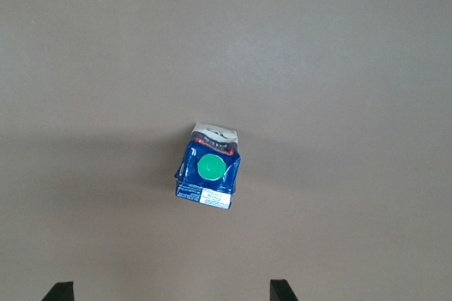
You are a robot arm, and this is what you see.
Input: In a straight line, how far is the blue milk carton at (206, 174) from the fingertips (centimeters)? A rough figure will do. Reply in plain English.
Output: My estimate: 26 centimetres.
